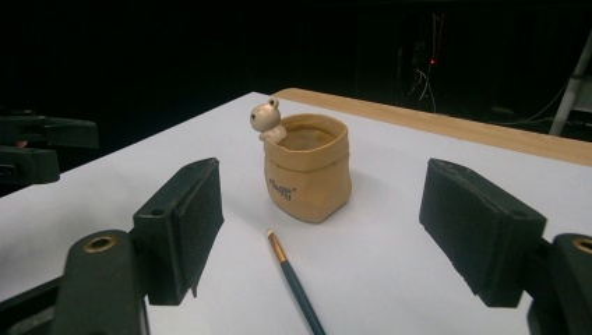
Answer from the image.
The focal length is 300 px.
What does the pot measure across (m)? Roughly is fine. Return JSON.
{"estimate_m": 0.08}

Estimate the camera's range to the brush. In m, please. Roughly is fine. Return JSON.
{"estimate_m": 0.22}

